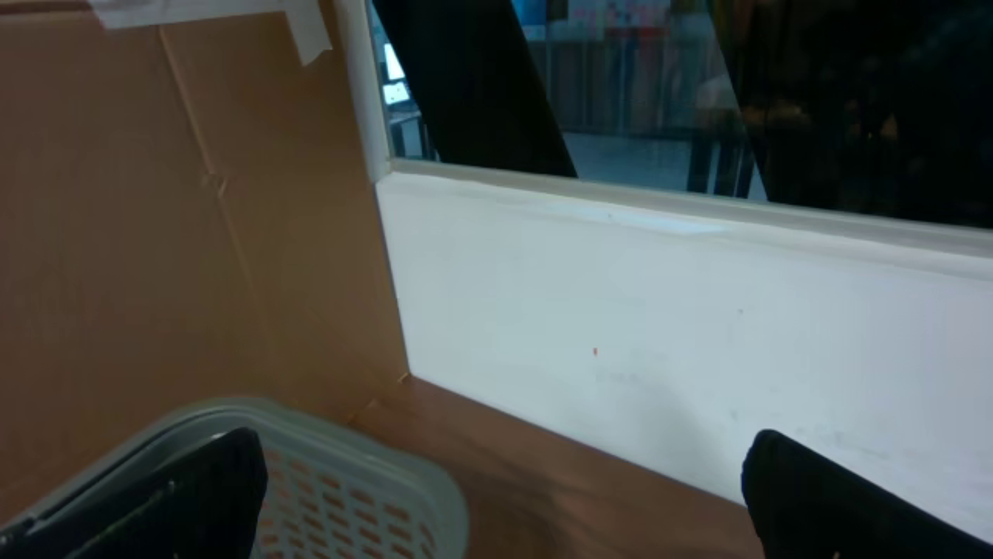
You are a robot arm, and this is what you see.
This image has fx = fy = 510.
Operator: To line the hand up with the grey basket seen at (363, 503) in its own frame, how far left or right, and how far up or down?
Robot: Left: 10.7 cm; down: 26.0 cm
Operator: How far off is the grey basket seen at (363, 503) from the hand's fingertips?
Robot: Roughly 34.9 cm
